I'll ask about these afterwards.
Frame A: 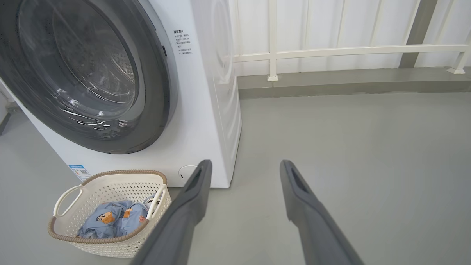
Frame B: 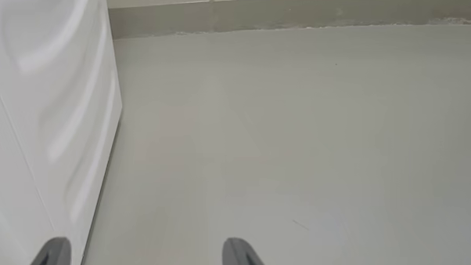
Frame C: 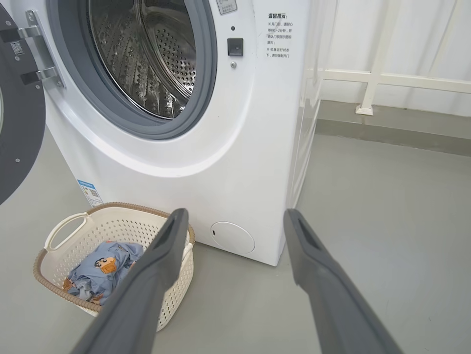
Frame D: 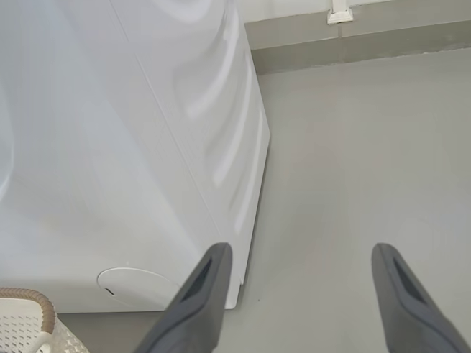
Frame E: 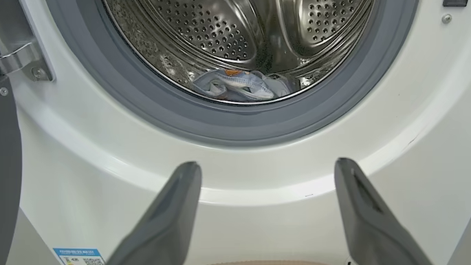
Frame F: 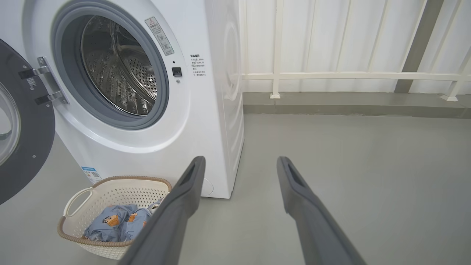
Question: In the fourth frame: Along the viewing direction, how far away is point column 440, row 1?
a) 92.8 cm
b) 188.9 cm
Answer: a

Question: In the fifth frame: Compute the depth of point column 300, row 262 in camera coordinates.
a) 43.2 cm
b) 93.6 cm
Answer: a

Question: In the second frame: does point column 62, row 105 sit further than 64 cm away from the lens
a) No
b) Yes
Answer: a

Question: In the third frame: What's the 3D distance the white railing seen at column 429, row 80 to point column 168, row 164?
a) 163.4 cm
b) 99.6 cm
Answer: b

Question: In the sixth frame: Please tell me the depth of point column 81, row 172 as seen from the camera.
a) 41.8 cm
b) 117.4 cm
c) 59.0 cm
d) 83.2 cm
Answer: d

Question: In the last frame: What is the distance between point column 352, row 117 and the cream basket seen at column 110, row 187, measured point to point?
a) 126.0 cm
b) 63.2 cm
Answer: a

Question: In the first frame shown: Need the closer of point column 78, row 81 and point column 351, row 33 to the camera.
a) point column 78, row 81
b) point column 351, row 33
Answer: a

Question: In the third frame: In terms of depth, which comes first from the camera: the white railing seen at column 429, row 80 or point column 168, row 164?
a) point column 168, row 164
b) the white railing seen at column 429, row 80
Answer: a

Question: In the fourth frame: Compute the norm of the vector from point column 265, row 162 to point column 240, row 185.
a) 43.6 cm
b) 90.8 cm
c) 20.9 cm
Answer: c

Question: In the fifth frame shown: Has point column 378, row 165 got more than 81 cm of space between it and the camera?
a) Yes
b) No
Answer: b

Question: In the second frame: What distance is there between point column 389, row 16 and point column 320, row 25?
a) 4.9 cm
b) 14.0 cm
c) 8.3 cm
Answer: b

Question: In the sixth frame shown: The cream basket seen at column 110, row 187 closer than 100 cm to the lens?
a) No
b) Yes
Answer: b

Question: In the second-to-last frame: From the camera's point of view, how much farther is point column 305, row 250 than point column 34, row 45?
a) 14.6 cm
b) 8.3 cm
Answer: a

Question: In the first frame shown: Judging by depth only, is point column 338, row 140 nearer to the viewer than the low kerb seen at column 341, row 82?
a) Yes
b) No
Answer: a

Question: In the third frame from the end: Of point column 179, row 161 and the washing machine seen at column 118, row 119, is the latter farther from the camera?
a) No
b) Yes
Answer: a

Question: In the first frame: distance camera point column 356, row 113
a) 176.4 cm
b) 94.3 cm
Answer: b

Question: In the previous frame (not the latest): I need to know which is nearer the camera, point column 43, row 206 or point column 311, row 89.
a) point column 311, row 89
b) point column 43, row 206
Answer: a

